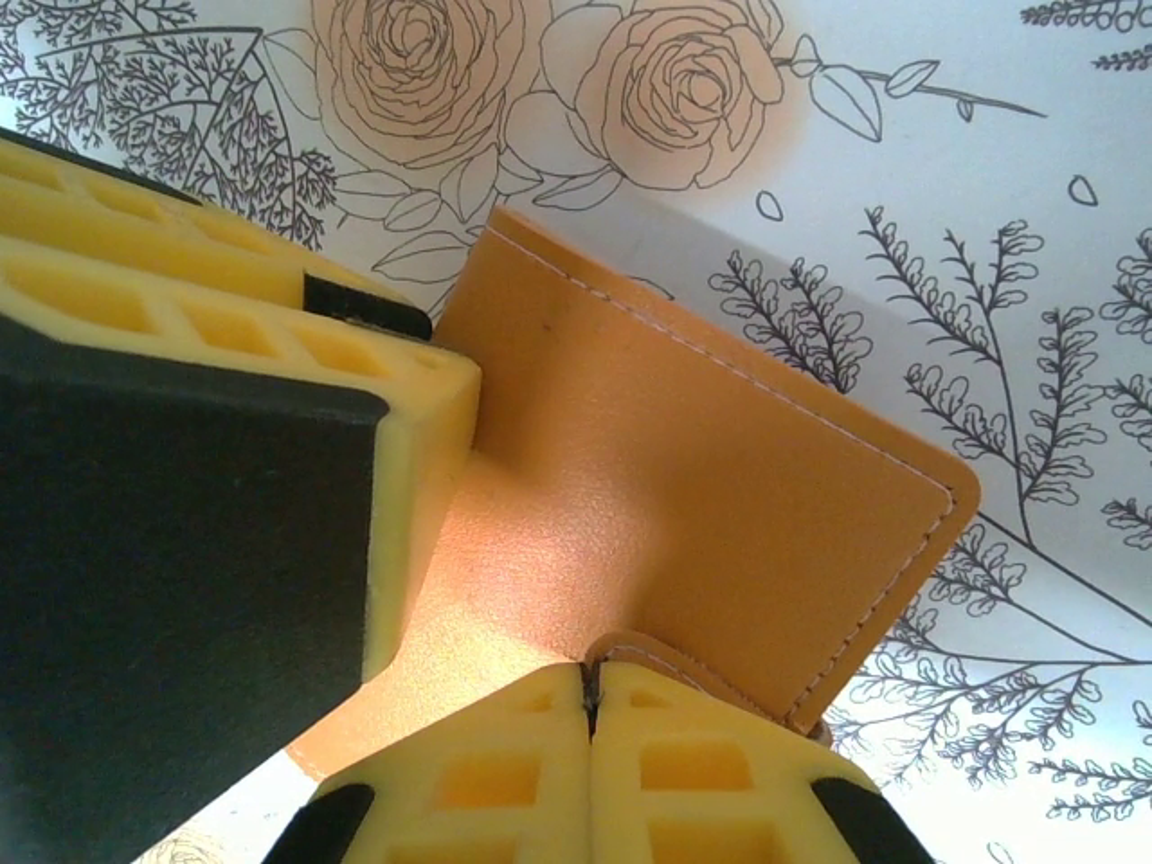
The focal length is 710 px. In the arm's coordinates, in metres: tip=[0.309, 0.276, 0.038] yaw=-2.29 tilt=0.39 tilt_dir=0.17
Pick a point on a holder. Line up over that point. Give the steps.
Holder: at (684, 452)
Going straight down, the gripper lands at: (607, 667)
Gap right in the picture ≈ 0.011 m
Gap up in the picture ≈ 0.032 m
Picture right, in the arm's axes = (cos(yaw), sin(yaw)) = (cos(-2.29), sin(-2.29)) = (-0.659, -0.752)
Picture up, in the arm's axes = (-sin(yaw), cos(yaw)) = (0.752, -0.659)
Move = gap right * picture right + gap up * picture up = 0.011 * (-0.659, -0.752) + 0.032 * (0.752, -0.659) = (0.017, -0.029) m
New position = tip + move = (0.309, 0.276) + (0.017, -0.029) = (0.326, 0.247) m
Length of the move = sqrt(0.017^2 + (-0.029)^2) = 0.034 m
Lined up before moving (within 0.02 m)? 0.034 >= 0.02, so no
